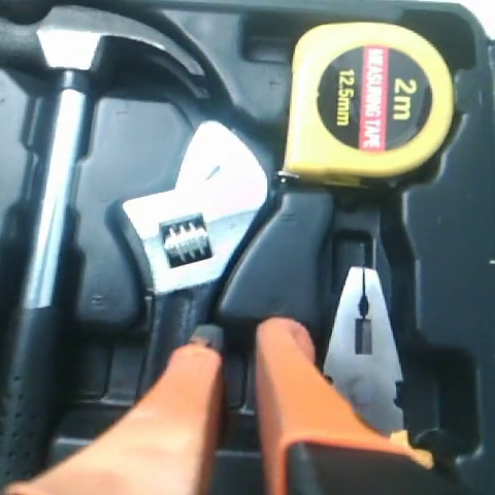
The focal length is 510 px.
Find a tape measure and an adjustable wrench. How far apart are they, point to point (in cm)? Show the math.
Tape measure: at (374, 103), depth ≈ 17.2 cm
Adjustable wrench: at (186, 241), depth ≈ 16.6 cm
Gap in the image plane ≈ 7.8 cm
Depth gap = 17.2 − 16.6 = 0.6 cm
Total distance = √(gap in the image plane² + depth gap²) = √(7.8² + 0.6²) = 7.8 cm
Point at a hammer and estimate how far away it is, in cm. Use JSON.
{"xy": [69, 185], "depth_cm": 16.9}
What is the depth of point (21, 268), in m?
0.167
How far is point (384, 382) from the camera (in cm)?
16.0
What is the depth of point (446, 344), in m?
0.156
